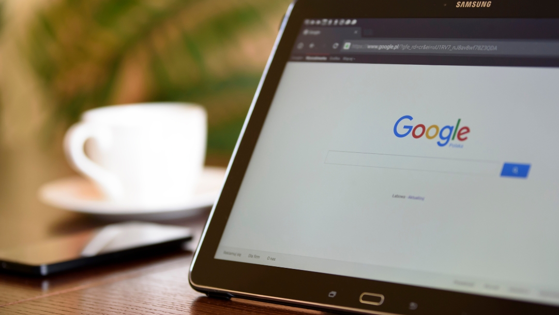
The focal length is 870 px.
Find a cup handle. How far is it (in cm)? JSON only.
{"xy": [88, 163], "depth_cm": 69.5}
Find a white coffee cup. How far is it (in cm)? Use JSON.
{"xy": [140, 150], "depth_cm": 70.0}
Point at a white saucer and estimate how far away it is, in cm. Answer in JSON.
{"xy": [109, 209], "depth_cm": 67.4}
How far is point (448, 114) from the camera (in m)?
0.486
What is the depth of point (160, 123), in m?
0.703
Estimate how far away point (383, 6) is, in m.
0.520
